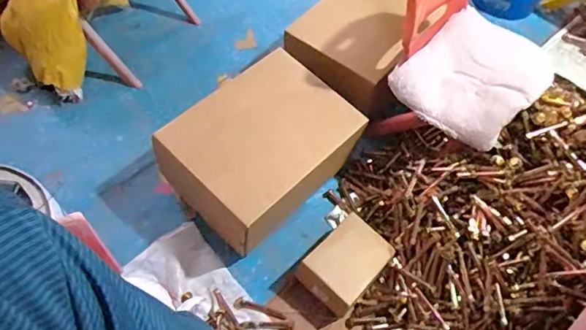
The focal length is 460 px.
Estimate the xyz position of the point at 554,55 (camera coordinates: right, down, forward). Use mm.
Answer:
(851, -355, 1491)

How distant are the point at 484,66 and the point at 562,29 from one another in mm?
764

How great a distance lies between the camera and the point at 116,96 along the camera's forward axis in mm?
1230

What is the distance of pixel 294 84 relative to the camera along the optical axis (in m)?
1.046

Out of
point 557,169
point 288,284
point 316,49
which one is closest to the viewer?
point 557,169

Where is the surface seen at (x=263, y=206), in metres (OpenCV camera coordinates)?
(-0.059, 0.082, 0.911)

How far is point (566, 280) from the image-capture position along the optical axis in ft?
2.976

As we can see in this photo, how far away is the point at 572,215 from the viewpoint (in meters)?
0.891

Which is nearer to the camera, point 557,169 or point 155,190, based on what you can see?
point 557,169

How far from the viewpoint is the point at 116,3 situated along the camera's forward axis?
1385mm

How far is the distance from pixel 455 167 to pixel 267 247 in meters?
0.463

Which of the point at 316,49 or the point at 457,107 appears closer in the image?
the point at 457,107

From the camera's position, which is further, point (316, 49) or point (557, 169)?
point (316, 49)

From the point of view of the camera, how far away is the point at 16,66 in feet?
3.984

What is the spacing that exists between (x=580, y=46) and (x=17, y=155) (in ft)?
5.657

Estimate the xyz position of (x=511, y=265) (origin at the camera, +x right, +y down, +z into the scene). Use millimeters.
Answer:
(450, 207, 946)

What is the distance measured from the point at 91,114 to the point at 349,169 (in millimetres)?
692

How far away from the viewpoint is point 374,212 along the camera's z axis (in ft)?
3.643

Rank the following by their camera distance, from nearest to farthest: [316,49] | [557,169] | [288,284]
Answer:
[557,169] → [288,284] → [316,49]

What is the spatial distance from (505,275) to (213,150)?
659mm

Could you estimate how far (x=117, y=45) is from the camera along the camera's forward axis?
1.417m

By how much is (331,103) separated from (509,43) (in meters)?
0.438

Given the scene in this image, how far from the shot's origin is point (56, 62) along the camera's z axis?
1105 mm
